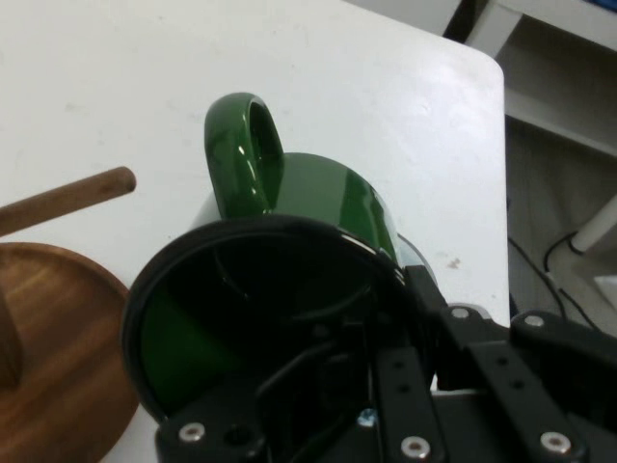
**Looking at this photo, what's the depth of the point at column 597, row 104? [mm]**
About 1279 millimetres.

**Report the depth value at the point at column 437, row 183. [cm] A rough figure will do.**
It's about 48 centimetres away.

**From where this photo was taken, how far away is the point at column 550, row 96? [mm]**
Somewhere near 1244 millimetres.

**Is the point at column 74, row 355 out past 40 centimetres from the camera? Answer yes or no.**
no

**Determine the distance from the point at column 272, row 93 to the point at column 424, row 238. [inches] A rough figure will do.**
I get 7 inches.

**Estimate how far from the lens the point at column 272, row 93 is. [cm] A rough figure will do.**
48 centimetres from the camera.

